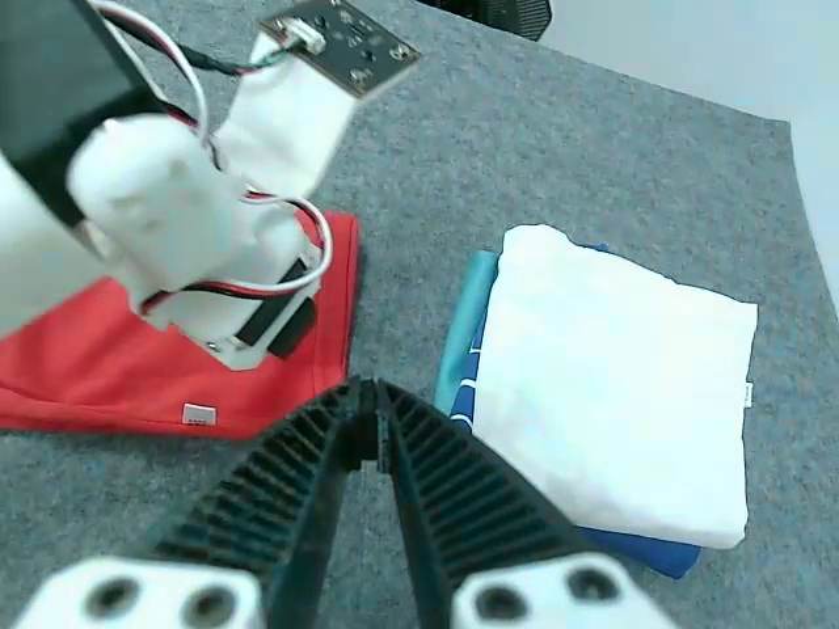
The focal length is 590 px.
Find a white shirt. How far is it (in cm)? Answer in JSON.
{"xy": [616, 393], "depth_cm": 34.3}
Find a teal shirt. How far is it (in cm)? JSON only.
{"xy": [460, 334], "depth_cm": 37.0}
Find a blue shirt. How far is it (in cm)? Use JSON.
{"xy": [644, 549], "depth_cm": 31.7}
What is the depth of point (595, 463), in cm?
31.9
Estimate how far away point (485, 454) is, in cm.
10.5
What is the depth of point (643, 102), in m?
0.550
